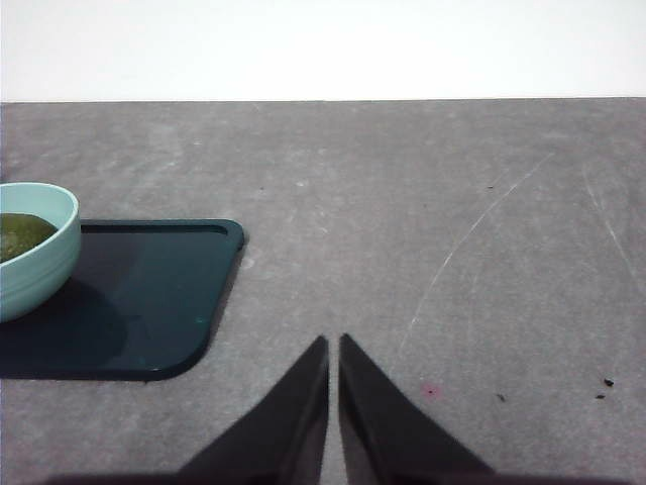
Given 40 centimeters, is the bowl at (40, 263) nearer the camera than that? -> yep
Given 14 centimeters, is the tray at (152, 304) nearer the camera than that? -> nope
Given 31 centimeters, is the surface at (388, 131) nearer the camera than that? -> nope
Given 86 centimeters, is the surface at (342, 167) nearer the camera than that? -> yep
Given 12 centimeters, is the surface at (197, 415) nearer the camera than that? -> nope
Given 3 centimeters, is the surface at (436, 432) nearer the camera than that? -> nope
